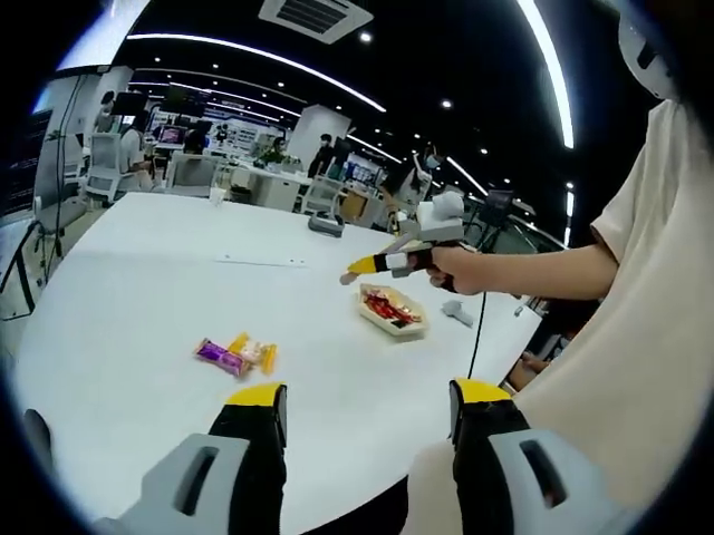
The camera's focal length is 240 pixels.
depth at the spot at (185, 360): 0.25 m
the spot at (304, 143) depth: 4.96 m
point-to-point distance the spot at (185, 360)–the spot at (254, 167): 3.15 m
the spot at (386, 378) depth value: 0.40 m
estimated depth of the spot at (360, 192): 4.77 m
viewer distance to the spot at (519, 99): 2.00 m
dist the spot at (519, 99) to the spot at (304, 143): 4.69 m
